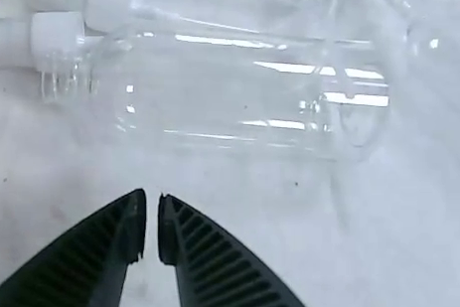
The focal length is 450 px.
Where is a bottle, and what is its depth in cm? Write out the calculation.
Pixel: (162, 88)
Endpoints: (42, 79), (388, 102)
Size in the image = √((388 - 42)² + (102 - 79)²) = 347 px
Real size ≈ 14.6 cm
Depth = focal length · real size / size in the image = 450 · 14.6 / 347 = 18.9 cm
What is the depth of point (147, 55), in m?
0.186
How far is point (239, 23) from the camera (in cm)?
19.7
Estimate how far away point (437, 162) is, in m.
0.188
